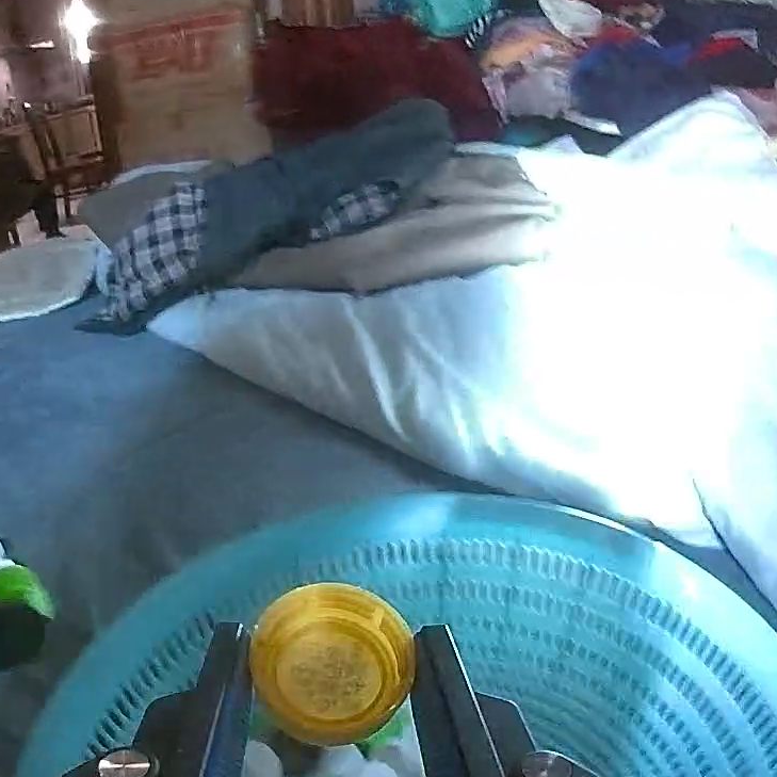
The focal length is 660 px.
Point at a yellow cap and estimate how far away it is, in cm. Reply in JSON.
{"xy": [333, 660], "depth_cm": 10.9}
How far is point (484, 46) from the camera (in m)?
1.51
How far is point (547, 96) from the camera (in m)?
1.43
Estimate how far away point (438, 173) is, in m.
0.94
